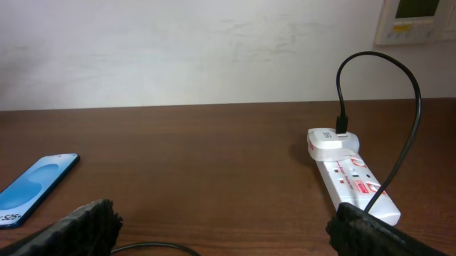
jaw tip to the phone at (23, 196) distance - 397 millimeters.
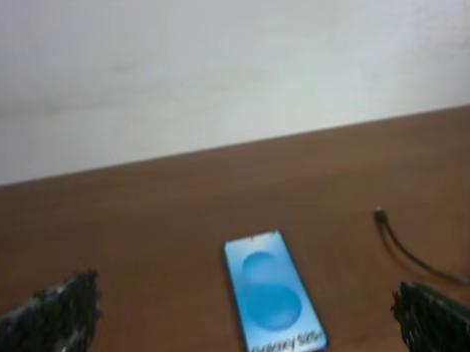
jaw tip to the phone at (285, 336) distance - 247 millimeters.
